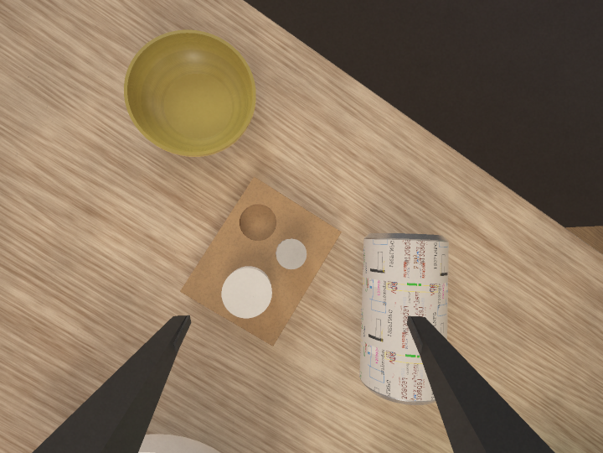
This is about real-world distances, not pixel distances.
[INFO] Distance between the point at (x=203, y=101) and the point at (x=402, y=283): 223 mm
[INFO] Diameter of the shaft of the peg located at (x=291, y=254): 24 mm
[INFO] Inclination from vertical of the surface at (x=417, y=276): 82°
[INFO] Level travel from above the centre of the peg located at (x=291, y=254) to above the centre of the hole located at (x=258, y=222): 37 mm
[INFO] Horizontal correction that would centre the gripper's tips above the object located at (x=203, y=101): 166 mm
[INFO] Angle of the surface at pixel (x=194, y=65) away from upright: 57°
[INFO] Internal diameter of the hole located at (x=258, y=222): 31 mm
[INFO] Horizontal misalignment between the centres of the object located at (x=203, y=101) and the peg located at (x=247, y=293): 163 mm
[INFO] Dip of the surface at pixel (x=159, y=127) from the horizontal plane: 38°
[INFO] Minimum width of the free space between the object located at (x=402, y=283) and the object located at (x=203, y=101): 130 mm
